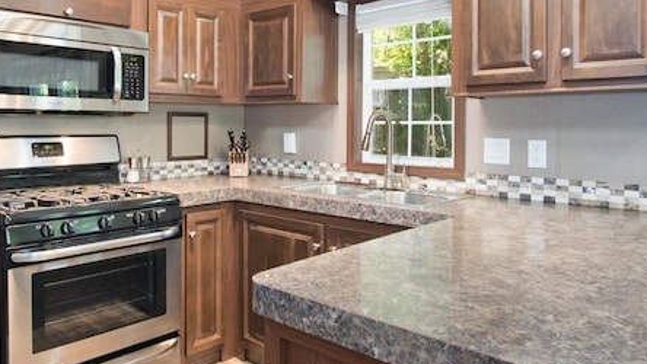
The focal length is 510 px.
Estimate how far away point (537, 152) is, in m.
2.305
